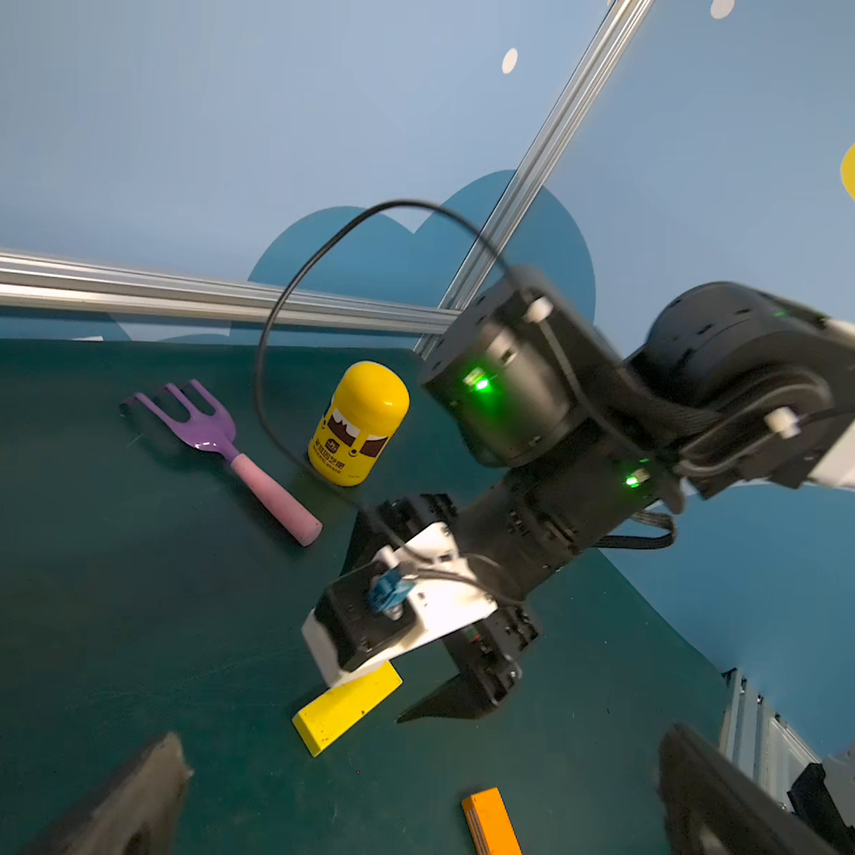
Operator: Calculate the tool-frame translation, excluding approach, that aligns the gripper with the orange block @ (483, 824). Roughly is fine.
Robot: 4 cm to the right / 28 cm down
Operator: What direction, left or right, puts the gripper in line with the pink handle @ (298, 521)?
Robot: left
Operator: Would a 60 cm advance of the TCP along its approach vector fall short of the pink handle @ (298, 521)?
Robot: no
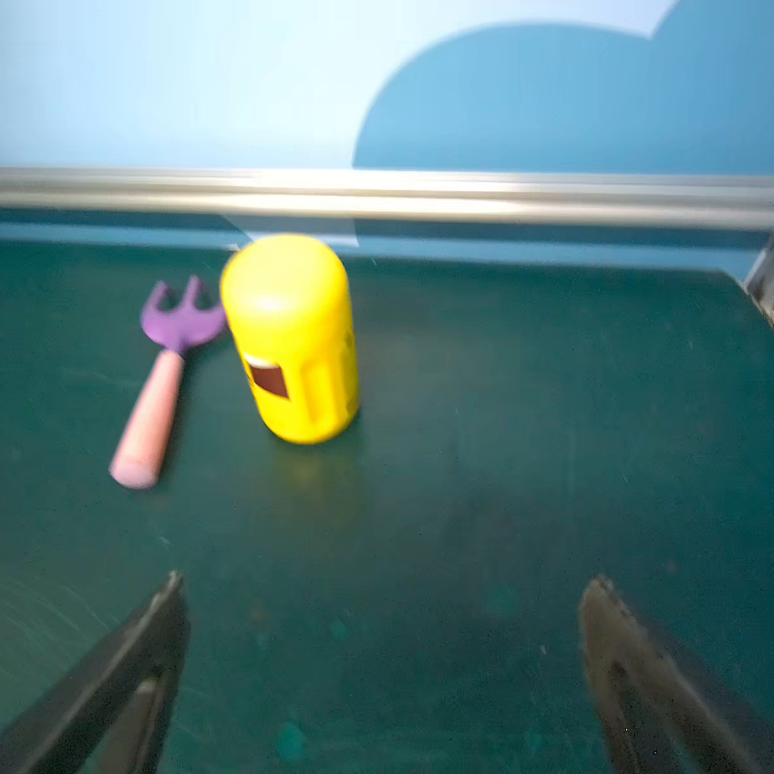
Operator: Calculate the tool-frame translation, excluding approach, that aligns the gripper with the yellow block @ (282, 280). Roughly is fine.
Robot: 6 cm to the left / 2 cm up
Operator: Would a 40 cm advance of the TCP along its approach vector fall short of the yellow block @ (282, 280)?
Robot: no
